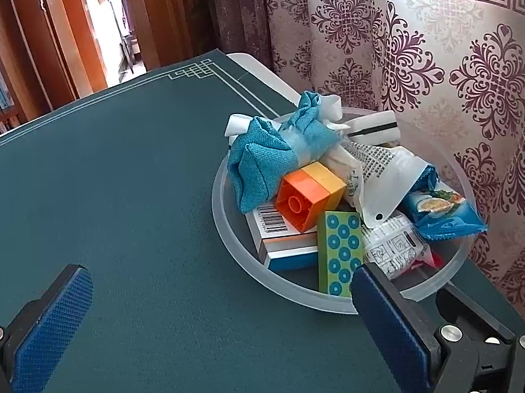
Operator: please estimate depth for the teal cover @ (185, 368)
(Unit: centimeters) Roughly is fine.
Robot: About 19 cm from the camera.
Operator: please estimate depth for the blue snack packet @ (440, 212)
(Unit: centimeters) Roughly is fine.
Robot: About 19 cm from the camera.
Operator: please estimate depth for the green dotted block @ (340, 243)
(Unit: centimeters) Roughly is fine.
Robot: About 20 cm from the camera.
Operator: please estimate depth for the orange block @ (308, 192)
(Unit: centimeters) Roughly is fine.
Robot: About 21 cm from the camera.
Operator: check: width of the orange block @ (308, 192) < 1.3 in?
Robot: nope
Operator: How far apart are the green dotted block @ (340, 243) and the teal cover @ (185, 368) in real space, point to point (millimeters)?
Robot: ~135 mm
